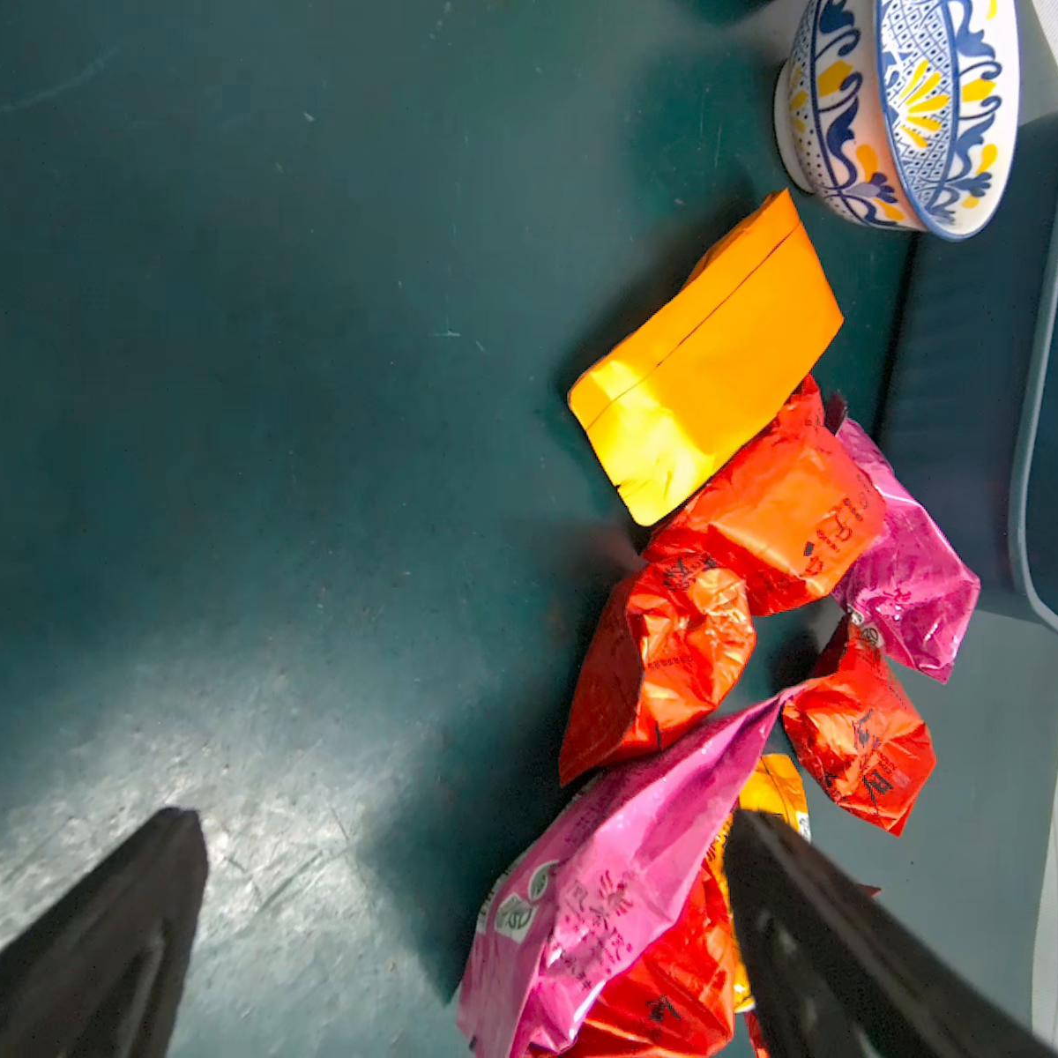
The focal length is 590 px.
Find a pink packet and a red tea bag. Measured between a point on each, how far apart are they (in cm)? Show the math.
Pink packet: at (908, 589), depth ~ 24.0 cm
Red tea bag: at (673, 637), depth ~ 18.2 cm
Offset across the image ~ 11.5 cm
Depth offset = 24.0 - 18.2 = 5.8 cm
Straight-line distance = sqrt(offset across the image**2 + depth offset**2) = sqrt(11.5**2 + 5.8**2) = 12.9 cm
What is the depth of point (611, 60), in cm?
19.6
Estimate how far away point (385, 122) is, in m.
0.156
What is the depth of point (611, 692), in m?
0.181
